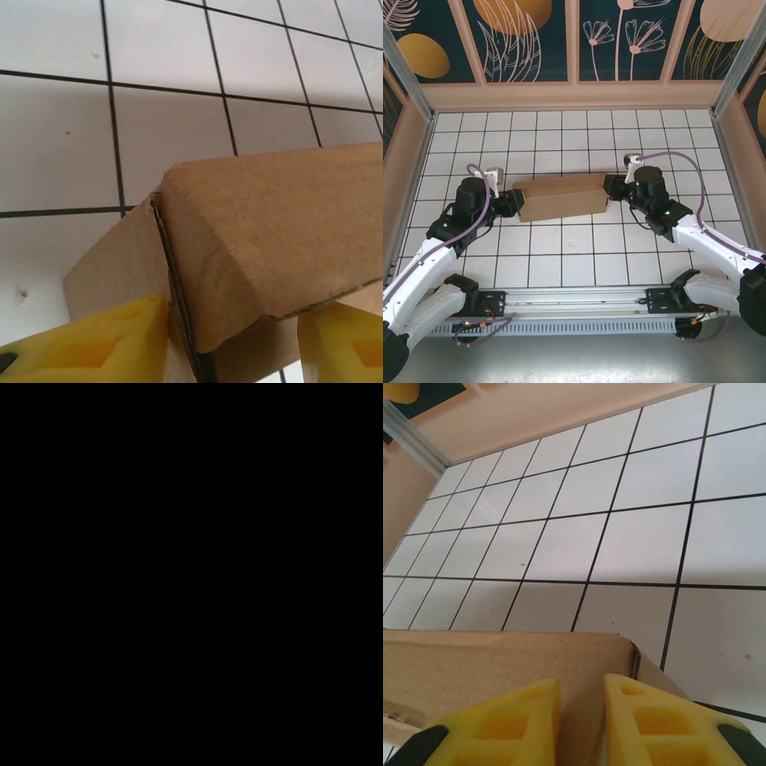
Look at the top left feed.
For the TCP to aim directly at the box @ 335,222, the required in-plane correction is 2.7 cm to the right and 1.7 cm up.
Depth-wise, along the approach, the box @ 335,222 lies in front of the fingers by 1.5 cm.
